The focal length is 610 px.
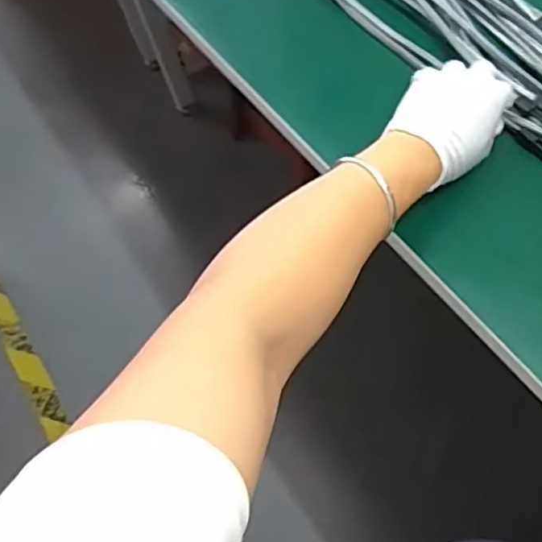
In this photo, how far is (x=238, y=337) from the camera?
292mm

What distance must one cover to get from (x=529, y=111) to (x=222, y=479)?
0.40 meters

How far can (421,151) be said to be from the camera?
1.383 feet

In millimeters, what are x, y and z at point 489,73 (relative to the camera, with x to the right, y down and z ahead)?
(181, -164, 470)

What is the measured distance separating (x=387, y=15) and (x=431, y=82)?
0.530 ft

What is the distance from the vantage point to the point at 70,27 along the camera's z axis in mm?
1789

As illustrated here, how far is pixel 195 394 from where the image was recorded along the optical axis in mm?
279

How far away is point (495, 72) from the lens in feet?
1.56

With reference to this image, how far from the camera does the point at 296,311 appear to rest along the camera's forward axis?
0.32 m

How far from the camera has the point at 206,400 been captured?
0.28m

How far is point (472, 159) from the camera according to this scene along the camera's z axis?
0.46 metres

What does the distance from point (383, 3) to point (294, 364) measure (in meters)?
0.43

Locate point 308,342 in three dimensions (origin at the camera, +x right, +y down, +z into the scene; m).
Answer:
(0.023, 0.040, 0.346)

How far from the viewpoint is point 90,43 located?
69.78 inches

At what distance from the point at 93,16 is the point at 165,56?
383 millimetres

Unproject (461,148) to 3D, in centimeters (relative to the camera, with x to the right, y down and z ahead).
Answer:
(14.6, -9.3, 44.0)
